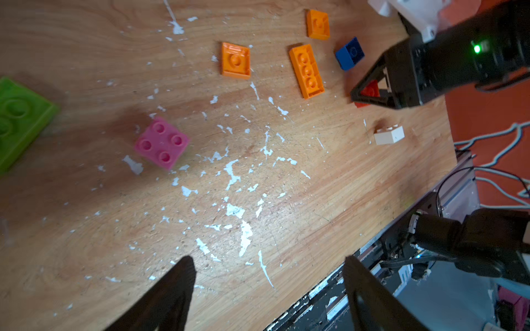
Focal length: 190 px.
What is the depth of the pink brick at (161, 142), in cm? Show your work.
Real size ≈ 3.2 cm
Endpoints: (150, 159), (173, 127)
Apparent size = √((173 - 150)² + (159 - 127)²) = 39 px
Distance = focal length · real size / apparent size = 190 · 3.2 / 39 = 15.6 cm
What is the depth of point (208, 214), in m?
0.208
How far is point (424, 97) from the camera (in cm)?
20.6
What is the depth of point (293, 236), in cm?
25.5
